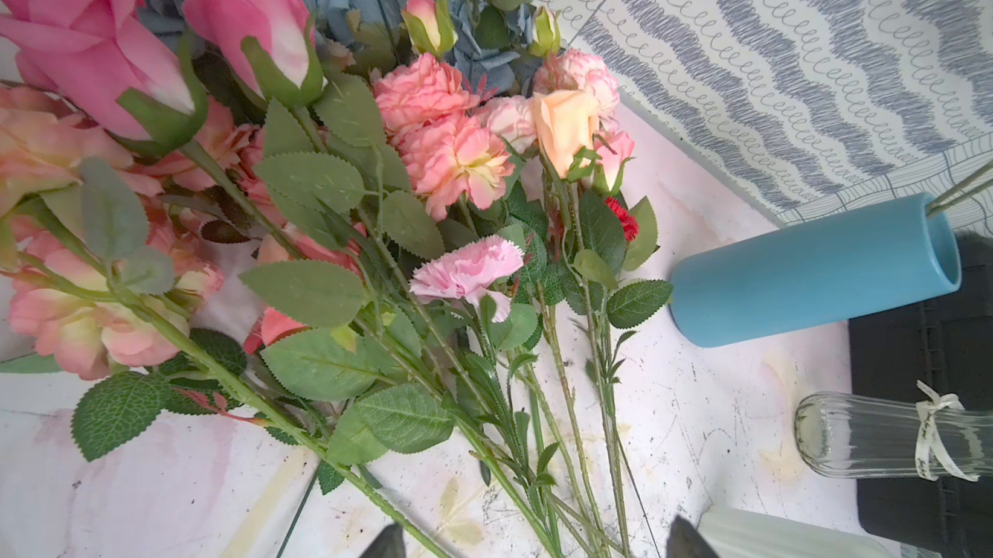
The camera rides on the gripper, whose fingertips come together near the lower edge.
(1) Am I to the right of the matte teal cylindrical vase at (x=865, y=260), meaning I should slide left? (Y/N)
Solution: N
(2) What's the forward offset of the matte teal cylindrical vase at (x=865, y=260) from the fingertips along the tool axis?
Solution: About 22.4 cm, forward only.
